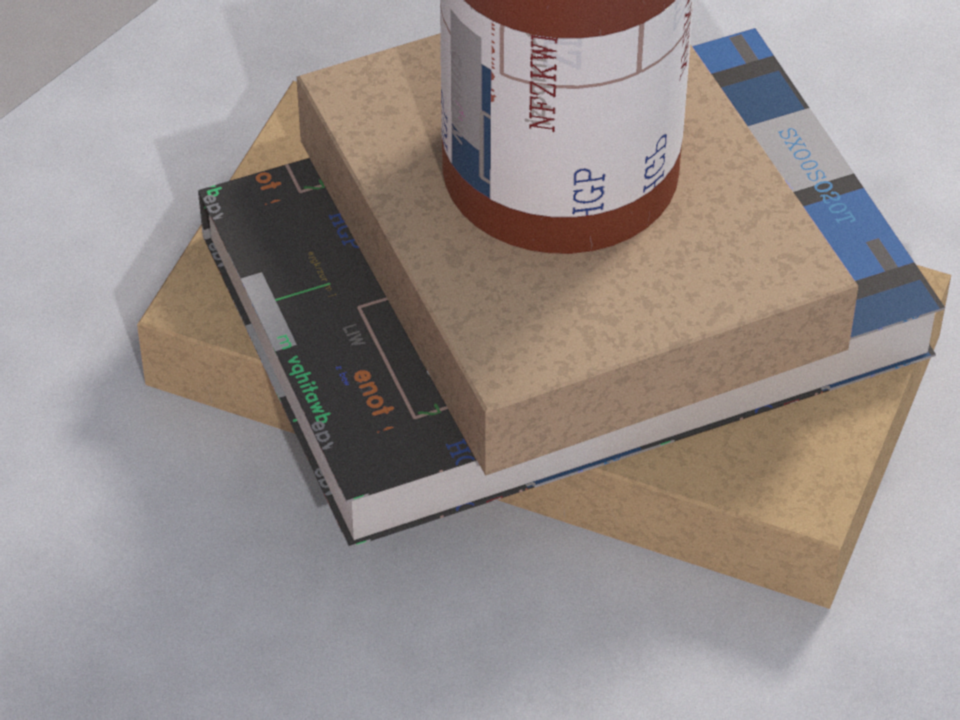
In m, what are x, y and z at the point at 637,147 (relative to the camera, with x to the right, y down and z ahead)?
(0.042, -0.056, 0.755)

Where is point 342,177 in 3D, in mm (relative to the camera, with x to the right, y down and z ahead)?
(-39, -52, 810)

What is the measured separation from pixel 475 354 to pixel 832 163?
0.477ft

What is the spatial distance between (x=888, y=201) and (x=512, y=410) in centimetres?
20.3

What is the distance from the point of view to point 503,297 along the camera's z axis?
0.769m

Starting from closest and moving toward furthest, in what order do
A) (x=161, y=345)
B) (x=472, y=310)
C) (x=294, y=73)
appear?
(x=472, y=310) → (x=161, y=345) → (x=294, y=73)

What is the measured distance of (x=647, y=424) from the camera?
792 millimetres

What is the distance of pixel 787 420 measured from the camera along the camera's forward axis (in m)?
0.806

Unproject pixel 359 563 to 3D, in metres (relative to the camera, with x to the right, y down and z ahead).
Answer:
(-0.034, 0.058, 0.810)

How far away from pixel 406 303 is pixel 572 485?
0.071 metres

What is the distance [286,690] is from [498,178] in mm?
151

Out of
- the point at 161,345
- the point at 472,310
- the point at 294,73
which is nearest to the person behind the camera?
the point at 472,310

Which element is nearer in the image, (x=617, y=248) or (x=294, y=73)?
(x=617, y=248)

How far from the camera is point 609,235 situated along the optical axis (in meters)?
0.777

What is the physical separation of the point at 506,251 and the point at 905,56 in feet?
0.724

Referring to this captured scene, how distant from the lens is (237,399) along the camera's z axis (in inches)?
32.97

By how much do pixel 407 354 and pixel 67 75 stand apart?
204mm

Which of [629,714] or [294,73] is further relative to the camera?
[294,73]

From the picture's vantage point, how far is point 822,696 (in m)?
0.782

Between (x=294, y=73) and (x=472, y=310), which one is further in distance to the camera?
(x=294, y=73)

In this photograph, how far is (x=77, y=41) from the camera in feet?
6.929

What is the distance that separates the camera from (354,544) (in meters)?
0.777

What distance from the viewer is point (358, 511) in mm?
769
